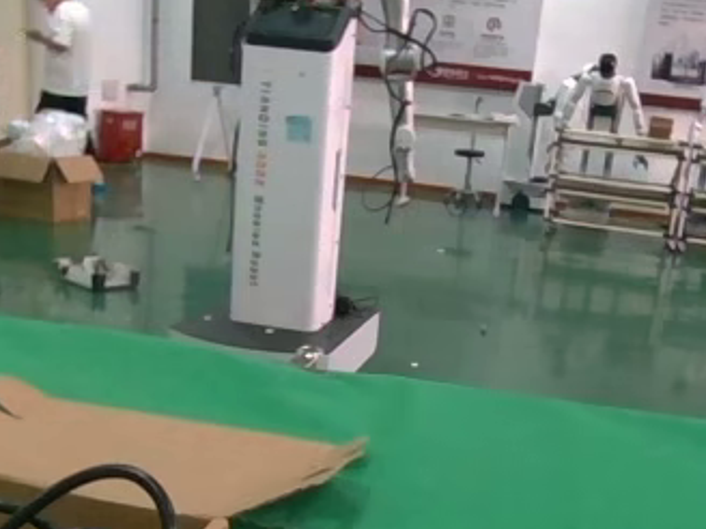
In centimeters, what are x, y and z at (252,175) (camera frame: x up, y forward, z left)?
(27.0, 269.6, 30.4)

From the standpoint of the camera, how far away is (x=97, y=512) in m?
0.440

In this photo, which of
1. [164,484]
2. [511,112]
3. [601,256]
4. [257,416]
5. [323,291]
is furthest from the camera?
[511,112]

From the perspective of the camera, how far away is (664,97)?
6317mm

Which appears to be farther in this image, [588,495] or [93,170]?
[93,170]

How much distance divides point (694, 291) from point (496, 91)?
2.472m

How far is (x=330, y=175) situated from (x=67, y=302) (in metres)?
1.679

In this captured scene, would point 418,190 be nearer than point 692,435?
No

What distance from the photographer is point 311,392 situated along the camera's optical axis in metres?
0.746

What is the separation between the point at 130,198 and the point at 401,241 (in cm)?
199.6

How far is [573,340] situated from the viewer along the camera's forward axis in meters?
3.749

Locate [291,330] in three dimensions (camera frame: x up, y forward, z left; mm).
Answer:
(-215, 2751, 195)

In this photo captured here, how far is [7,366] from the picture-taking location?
0.761m

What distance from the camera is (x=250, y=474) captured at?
544mm

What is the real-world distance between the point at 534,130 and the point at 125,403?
599.8cm

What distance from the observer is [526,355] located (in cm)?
350.8

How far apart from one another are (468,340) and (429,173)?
3.301m

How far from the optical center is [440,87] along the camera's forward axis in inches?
263.69

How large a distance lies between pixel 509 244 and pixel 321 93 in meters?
3.300

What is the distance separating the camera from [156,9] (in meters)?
7.151

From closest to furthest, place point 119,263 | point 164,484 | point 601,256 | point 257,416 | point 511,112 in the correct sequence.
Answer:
point 164,484 → point 257,416 → point 119,263 → point 601,256 → point 511,112

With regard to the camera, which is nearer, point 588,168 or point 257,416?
point 257,416

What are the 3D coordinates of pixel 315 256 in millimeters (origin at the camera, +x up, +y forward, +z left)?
(20, 2710, 115)
